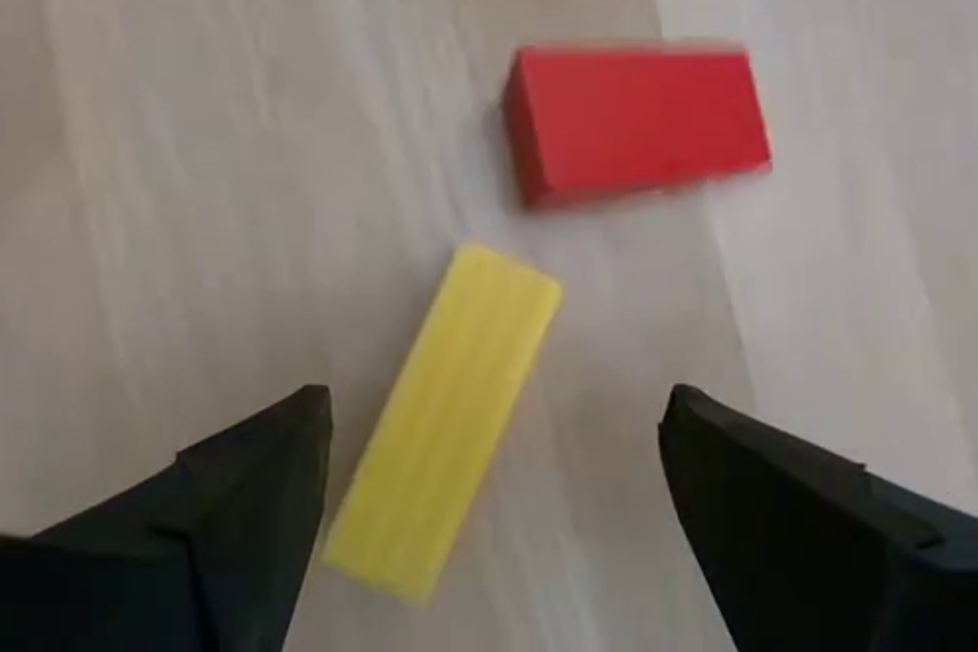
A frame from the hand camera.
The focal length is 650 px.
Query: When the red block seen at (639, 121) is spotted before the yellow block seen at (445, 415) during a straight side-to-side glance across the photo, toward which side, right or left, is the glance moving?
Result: left
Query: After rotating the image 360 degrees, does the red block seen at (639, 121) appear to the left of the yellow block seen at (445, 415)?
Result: no
